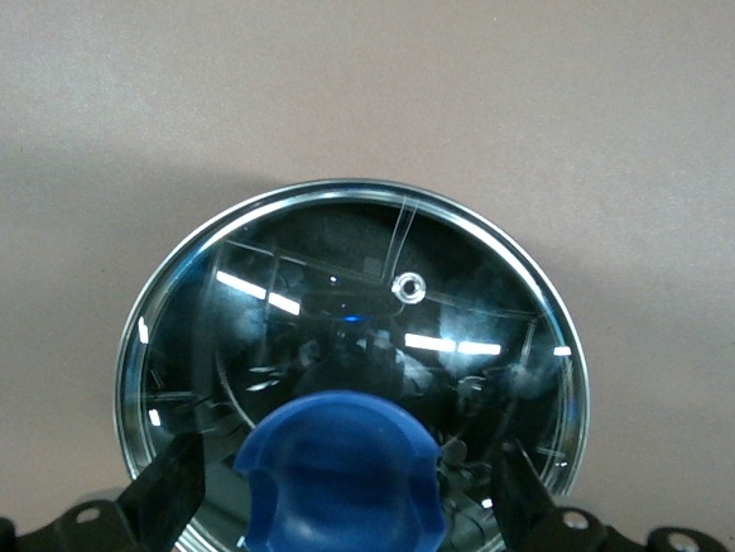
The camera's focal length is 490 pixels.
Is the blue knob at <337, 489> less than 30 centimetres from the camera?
Yes.
